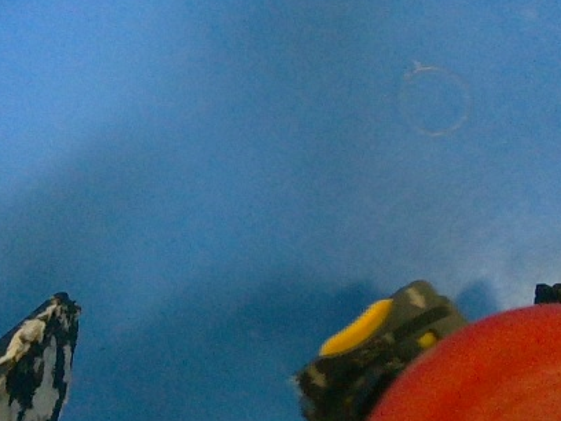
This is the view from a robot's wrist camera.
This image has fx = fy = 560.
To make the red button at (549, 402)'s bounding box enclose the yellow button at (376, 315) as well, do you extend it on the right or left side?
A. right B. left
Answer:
B
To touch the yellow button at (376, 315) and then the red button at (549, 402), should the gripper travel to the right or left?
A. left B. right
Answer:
B
